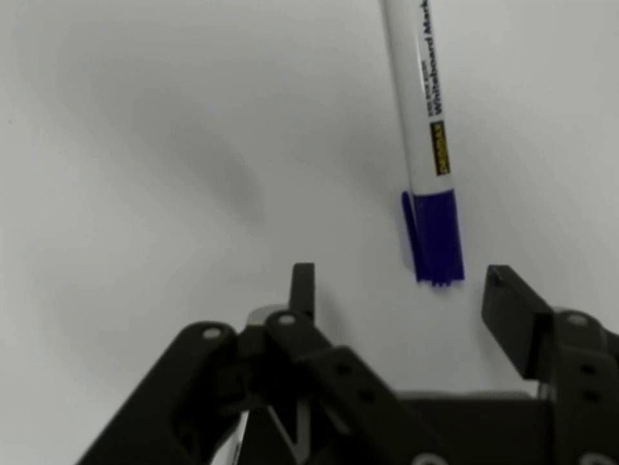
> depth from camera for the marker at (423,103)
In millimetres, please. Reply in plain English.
The marker at (423,103) has a depth from the camera of 183 mm.
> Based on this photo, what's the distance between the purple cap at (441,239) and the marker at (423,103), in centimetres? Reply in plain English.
The direct distance between the purple cap at (441,239) and the marker at (423,103) works out to 5.4 cm.
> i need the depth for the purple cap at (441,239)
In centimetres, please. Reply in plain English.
The camera is separated from the purple cap at (441,239) by 18.8 cm.
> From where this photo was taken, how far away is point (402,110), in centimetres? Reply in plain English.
Point (402,110) appears at a camera distance of 18.5 cm.
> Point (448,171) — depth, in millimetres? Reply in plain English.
From where the picture was taken, point (448,171) is about 185 mm away.
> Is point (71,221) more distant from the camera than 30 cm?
No
